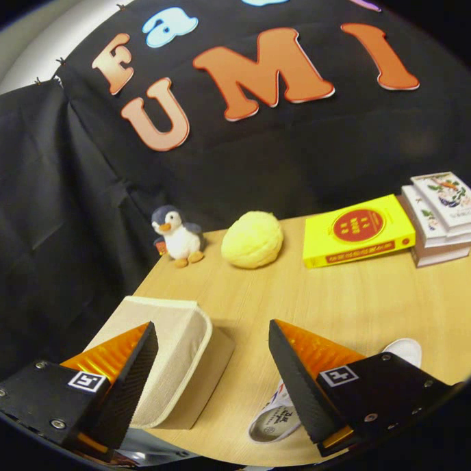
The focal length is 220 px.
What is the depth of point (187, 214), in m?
1.058
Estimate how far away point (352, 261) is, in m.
0.452
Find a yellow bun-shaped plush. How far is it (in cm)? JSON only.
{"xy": [252, 237], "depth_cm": 55.5}
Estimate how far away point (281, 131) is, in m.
0.614
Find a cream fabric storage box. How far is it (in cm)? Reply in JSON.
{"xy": [194, 346], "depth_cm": 28.5}
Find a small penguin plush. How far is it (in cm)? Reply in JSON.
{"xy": [183, 233], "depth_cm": 73.8}
